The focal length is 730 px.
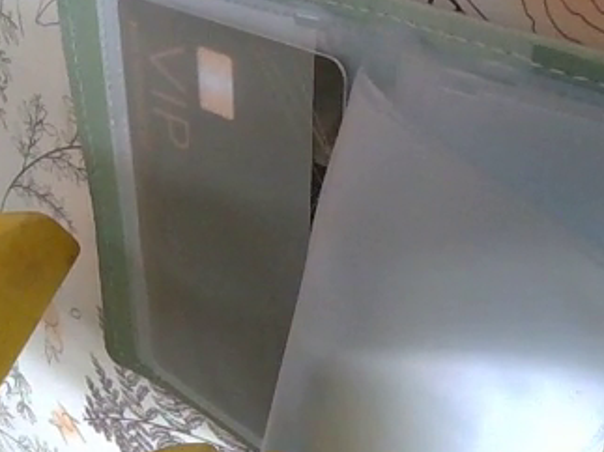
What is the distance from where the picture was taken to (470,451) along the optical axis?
10.5 cm

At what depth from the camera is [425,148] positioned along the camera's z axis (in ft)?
0.312

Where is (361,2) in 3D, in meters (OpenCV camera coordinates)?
(0.009, -0.032, 0.103)

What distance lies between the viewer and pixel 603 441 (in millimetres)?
91

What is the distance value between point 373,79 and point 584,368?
48mm

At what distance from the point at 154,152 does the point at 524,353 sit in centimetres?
8.4

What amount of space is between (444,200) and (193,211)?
0.063 metres

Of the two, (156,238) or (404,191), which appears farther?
(156,238)

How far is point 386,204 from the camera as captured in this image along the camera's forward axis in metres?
0.100

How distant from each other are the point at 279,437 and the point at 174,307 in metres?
0.046

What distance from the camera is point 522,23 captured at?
0.294ft

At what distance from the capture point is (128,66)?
0.465 ft

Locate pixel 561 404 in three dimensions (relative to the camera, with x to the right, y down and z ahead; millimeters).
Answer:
(34, 23, 93)

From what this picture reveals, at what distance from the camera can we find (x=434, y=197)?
0.312 ft

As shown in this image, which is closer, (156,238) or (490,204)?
(490,204)

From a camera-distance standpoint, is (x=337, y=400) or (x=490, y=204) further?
(x=337, y=400)

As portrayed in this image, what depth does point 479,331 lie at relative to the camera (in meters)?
0.096

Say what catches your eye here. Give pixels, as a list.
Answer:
- loose clear sleeve (474,365)
